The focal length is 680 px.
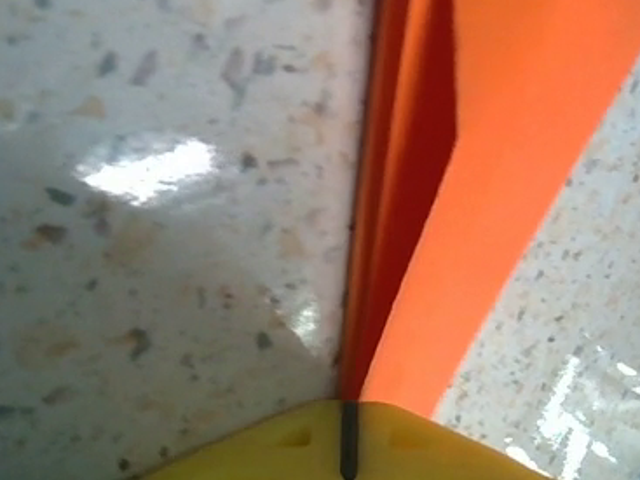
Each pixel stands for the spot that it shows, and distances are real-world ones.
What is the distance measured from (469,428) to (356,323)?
57mm

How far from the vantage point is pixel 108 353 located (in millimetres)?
65

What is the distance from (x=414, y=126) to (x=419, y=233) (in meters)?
0.016

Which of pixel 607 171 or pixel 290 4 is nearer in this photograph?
pixel 290 4

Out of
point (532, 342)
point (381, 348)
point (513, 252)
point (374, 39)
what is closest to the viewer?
point (374, 39)

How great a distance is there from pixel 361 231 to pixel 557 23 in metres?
0.046

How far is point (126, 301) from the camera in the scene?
2.51 inches

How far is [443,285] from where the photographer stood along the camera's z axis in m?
0.104

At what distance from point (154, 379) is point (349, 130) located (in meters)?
0.034

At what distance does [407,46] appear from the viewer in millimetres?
74

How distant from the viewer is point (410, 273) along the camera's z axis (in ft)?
0.310

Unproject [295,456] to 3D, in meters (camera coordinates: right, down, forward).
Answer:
(-0.003, 0.024, 0.076)

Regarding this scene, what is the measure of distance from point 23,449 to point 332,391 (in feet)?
0.141

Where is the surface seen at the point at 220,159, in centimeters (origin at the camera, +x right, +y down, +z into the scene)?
(-0.9, -0.8, 6.5)

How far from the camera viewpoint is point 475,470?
7.2 cm

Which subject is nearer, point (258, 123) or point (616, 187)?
point (258, 123)

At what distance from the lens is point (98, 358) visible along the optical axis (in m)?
0.064

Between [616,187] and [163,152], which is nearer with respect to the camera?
[163,152]

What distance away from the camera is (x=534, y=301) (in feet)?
0.439

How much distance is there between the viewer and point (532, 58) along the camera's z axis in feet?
0.318

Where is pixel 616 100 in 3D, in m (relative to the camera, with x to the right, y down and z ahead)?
(0.057, -0.027, 0.126)

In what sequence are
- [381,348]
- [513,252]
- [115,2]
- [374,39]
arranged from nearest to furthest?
[115,2]
[374,39]
[381,348]
[513,252]
